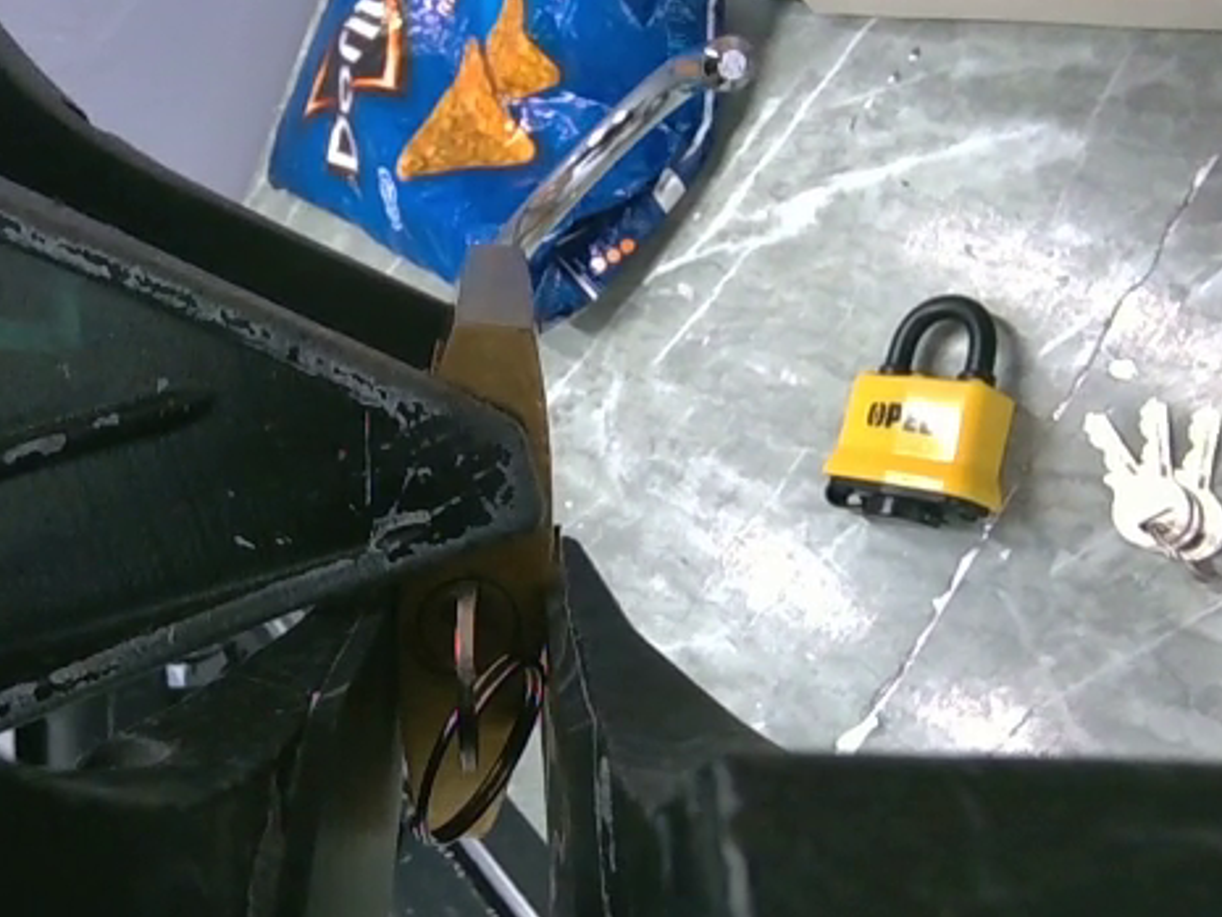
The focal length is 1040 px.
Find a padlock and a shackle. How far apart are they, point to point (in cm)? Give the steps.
Padlock: pixel (921, 453), depth: about 29.3 cm
Shackle: pixel (950, 308), depth: about 30.9 cm
Difference across the image: about 4.6 cm
Depth difference = 30.9 - 29.3 = 1.6 cm
Straight-line distance = sqrt(difference across the image^2 + depth difference^2) = sqrt(4.6^2 + 1.6^2) = 4.9 cm
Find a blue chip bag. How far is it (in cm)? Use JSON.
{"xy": [482, 32], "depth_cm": 45.9}
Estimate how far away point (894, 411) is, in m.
0.303
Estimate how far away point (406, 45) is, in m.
0.486
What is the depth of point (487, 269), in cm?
15.0
